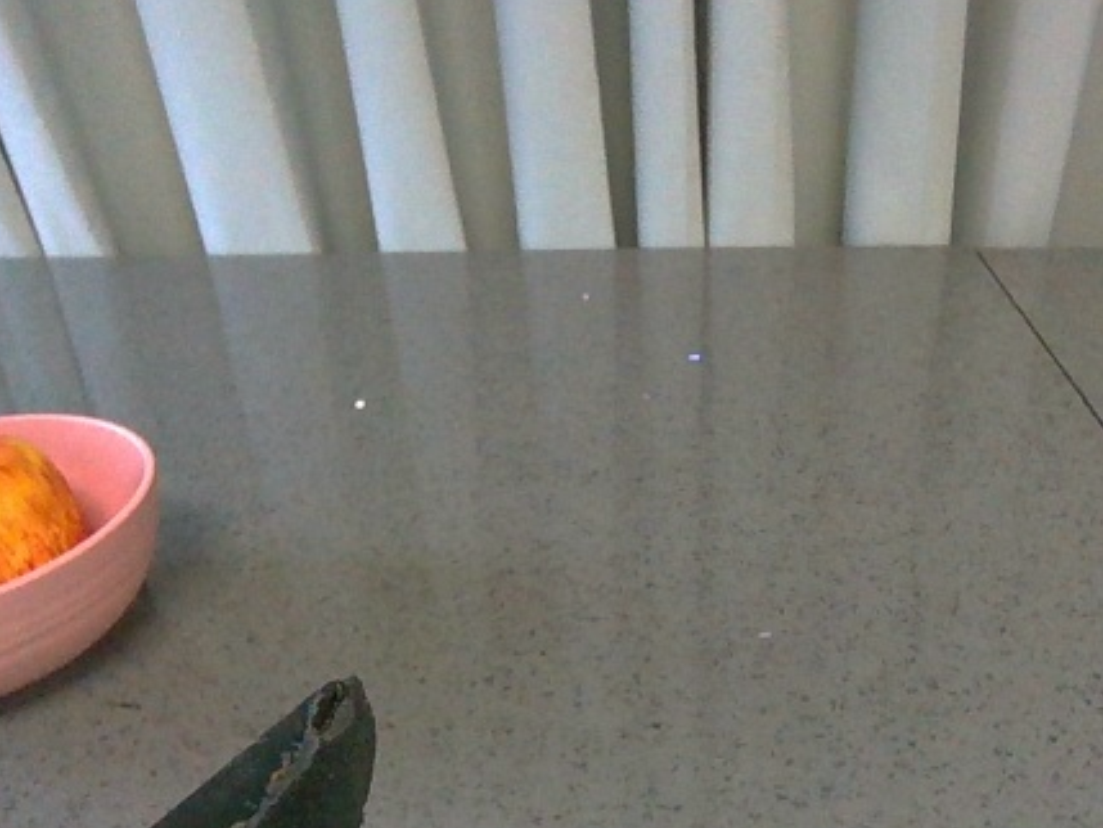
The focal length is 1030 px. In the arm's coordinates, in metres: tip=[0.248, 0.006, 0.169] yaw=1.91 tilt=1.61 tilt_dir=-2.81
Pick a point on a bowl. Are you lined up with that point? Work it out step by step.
Bowl: at (3, 615)
Spot straight below the gripper: below the picture
Offset right in the picture ≈ -0.211 m
Offset up in the picture ≈ 0.170 m
Picture right, in the arm's axes = (cos(yaw), sin(yaw)) = (cos(1.91), sin(1.91)) = (-0.333, 0.943)
Picture up, in the arm's axes = (-sin(yaw), cos(yaw)) = (-0.943, -0.333)
Move = offset right · picture right + offset up · picture up = -0.211 · (-0.333, 0.943) + 0.170 · (-0.943, -0.333) = (-0.090, -0.256) m
Target = tip + move = (0.248, 0.006) + (-0.090, -0.256) = (0.158, -0.250) m
Distance to move = √((-0.090)² + (-0.256)²) = 0.271 m
Lined up (within 0.02 m)? 0.271 ≥ 0.02, so no
